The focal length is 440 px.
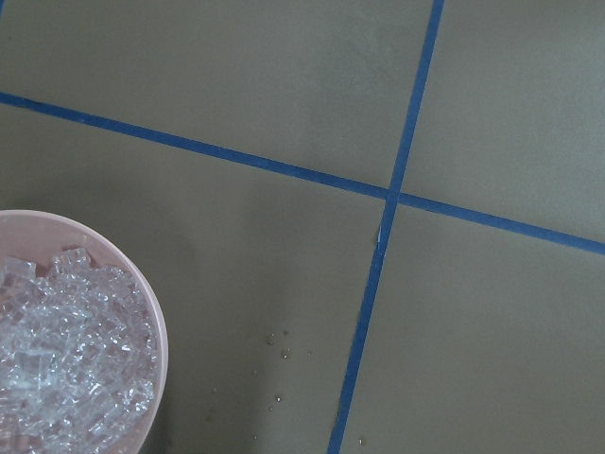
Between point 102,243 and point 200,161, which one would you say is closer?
point 102,243

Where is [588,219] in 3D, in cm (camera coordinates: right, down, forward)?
(25.6, -0.5, 39.2)

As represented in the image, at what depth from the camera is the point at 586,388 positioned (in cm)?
37.2

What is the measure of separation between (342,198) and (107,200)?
0.687ft

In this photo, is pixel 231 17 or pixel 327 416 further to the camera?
pixel 231 17

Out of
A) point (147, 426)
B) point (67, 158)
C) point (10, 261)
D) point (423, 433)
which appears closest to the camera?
point (147, 426)

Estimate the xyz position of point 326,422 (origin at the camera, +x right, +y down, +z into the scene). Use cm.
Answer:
(1.9, 16.4, 36.5)

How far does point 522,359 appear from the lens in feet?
1.228

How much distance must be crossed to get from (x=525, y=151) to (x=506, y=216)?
0.207ft

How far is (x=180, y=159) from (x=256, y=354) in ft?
0.607

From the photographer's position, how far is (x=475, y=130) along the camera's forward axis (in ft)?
1.317

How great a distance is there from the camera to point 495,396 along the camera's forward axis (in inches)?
14.56

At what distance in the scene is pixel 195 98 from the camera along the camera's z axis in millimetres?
402

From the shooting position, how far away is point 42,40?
1.340ft

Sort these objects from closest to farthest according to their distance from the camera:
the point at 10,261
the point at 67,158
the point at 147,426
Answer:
the point at 147,426 < the point at 10,261 < the point at 67,158

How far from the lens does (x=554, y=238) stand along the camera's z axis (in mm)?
389

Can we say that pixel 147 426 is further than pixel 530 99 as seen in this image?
No

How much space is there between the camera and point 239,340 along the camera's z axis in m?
0.373

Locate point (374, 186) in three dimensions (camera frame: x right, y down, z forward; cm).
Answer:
(6.4, -3.5, 39.3)

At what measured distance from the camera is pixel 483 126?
402mm

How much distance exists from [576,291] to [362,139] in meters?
0.231

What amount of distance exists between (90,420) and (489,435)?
0.315m

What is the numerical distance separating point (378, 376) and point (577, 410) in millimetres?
171
